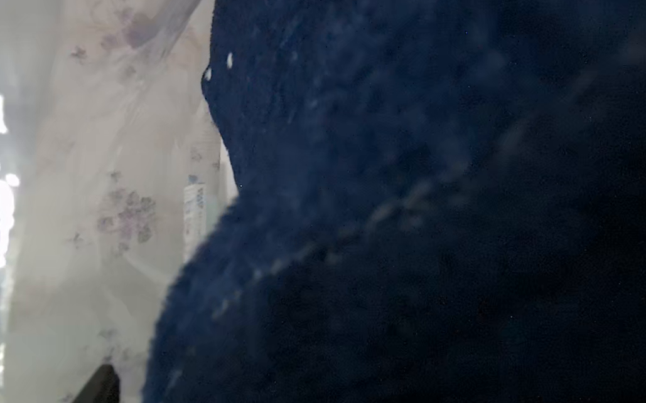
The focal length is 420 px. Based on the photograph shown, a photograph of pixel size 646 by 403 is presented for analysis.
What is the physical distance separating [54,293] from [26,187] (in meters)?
0.139

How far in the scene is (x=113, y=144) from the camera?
0.519m

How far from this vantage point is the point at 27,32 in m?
0.442

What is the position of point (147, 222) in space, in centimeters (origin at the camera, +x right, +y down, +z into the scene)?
(-24.6, 3.0, 56.0)

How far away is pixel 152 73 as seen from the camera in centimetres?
52.6

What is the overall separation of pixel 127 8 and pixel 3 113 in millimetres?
205

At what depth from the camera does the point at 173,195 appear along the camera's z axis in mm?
572

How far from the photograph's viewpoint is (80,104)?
489mm

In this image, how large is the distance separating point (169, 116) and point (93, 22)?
0.506ft

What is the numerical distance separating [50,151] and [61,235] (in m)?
0.107

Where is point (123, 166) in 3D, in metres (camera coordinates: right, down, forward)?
(-0.271, -0.043, 0.531)

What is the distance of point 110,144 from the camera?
51.7cm

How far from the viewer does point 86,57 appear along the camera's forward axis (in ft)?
1.584

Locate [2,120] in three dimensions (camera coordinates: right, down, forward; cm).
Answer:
(-39.9, -9.1, 44.5)

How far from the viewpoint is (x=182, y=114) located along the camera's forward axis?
0.558m

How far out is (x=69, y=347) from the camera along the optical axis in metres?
0.535
